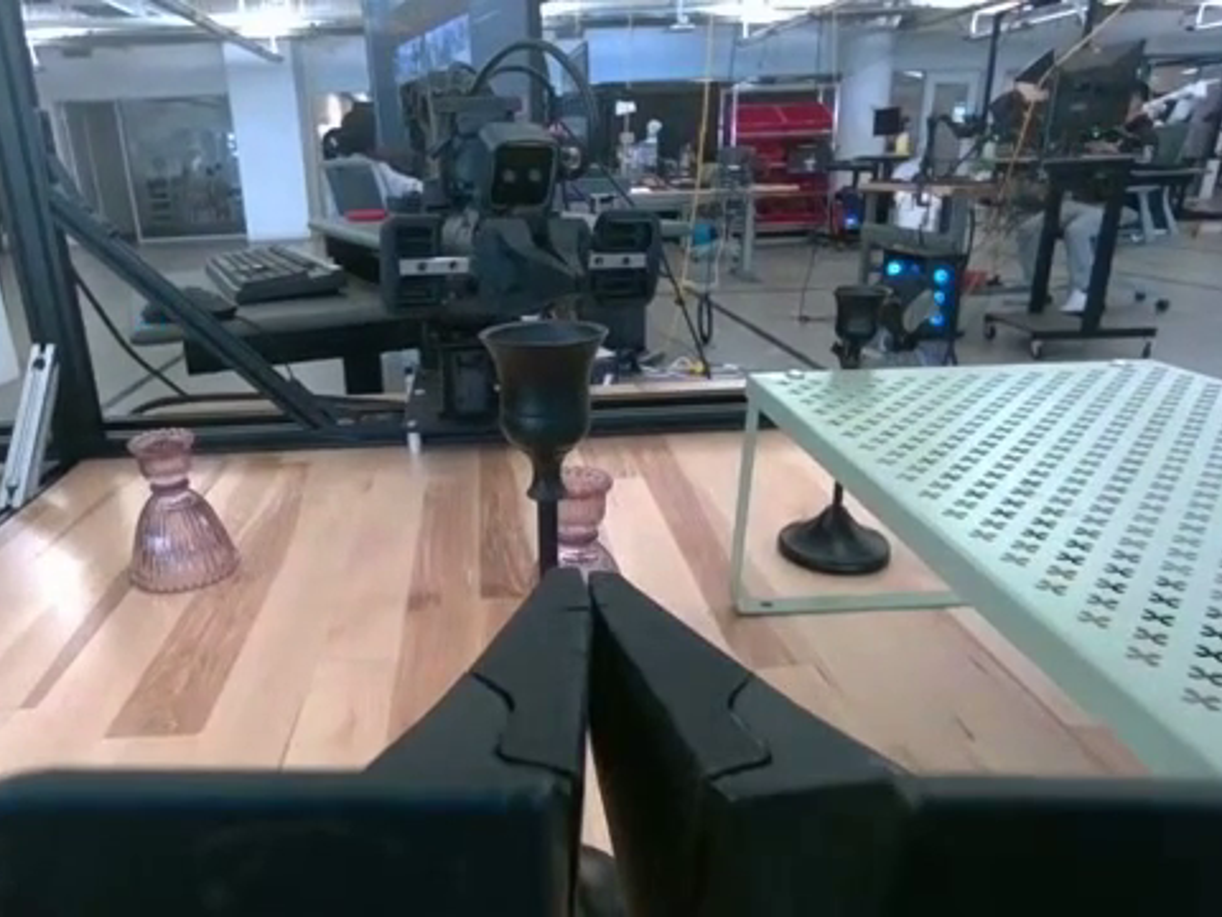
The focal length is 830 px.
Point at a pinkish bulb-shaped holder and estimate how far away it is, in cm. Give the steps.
Location: (187, 556)
Opposite edges: (181, 428), (185, 589)
Apparent size = √((185 - 181)² + (589 - 428)²) = 161 px
Physical size ≈ 10.0 cm
Depth = focal length · physical size / apparent size = 830 · 10.0 / 161 = 51.6 cm
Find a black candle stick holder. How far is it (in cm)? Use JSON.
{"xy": [543, 352], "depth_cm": 20.6}
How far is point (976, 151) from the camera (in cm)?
423.5
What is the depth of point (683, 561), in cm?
52.7
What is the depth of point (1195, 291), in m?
4.532
